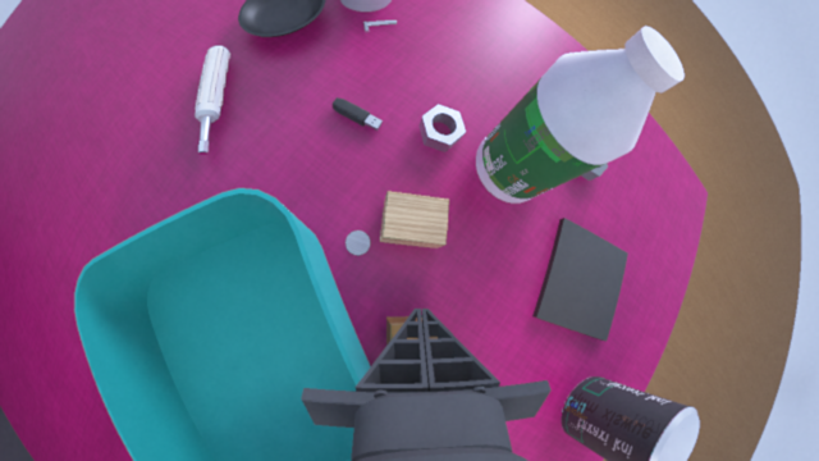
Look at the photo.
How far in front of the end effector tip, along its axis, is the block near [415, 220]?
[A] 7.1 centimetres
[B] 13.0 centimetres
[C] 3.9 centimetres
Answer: [A] 7.1 centimetres
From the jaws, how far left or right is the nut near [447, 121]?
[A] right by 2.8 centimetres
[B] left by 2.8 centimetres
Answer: [A] right by 2.8 centimetres
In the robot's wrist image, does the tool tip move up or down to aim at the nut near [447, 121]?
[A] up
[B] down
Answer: [A] up
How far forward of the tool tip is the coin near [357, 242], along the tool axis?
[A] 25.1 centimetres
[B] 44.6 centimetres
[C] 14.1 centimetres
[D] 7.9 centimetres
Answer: [D] 7.9 centimetres
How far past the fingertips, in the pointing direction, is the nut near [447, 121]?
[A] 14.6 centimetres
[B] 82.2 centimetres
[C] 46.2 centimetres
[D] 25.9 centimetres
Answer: [A] 14.6 centimetres
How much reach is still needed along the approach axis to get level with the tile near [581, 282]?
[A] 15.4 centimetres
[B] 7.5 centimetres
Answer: [B] 7.5 centimetres
